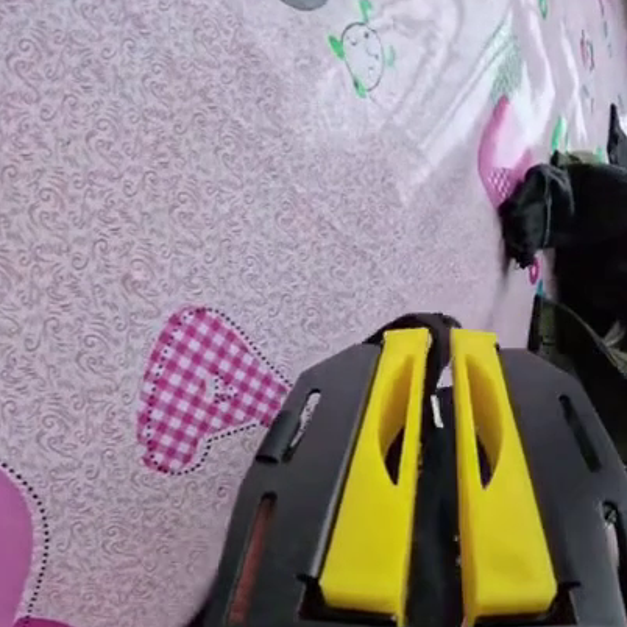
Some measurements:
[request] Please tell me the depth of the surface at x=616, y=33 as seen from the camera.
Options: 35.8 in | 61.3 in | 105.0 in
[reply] 35.8 in
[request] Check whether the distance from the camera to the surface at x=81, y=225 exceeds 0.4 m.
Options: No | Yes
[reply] No
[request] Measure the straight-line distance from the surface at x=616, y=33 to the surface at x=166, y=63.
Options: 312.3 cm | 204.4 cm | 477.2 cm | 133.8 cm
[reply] 133.8 cm
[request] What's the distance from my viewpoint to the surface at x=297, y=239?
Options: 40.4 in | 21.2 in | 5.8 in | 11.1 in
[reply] 11.1 in
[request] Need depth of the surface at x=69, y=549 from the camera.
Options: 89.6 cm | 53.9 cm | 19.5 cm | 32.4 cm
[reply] 19.5 cm
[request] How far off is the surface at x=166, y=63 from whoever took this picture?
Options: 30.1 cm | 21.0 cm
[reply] 21.0 cm
